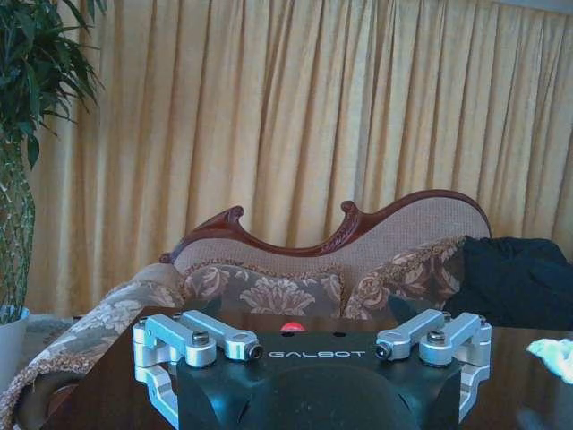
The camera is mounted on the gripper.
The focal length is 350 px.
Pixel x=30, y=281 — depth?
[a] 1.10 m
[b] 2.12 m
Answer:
b
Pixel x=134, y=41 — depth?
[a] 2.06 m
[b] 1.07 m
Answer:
a
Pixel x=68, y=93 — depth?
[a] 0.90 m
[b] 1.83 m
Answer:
b
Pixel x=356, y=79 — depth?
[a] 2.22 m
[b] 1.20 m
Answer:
a
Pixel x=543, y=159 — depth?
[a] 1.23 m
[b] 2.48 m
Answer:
b
